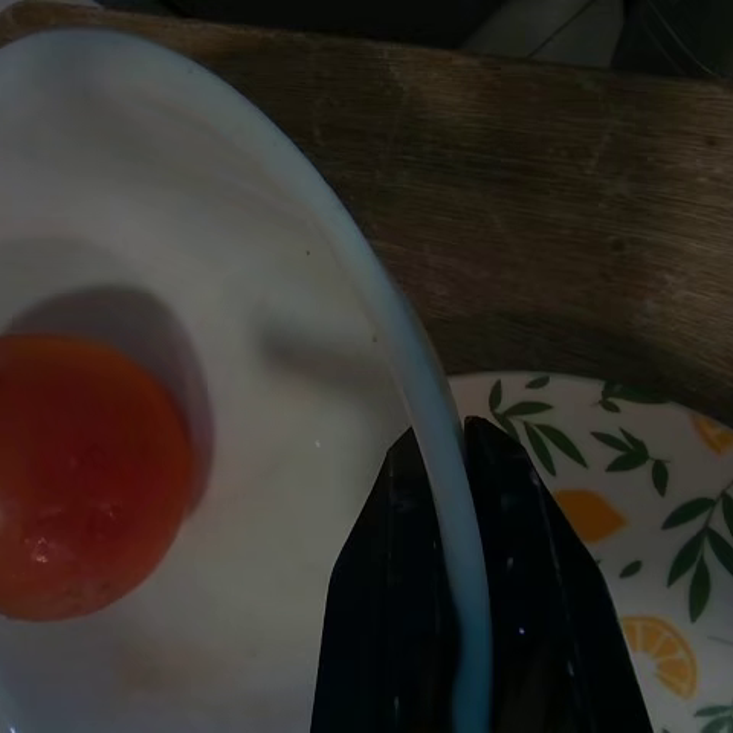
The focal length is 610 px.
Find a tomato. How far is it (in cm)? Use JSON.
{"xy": [46, 474], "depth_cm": 11.6}
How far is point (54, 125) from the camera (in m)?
0.110
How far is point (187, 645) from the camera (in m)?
0.150
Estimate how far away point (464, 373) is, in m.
0.192
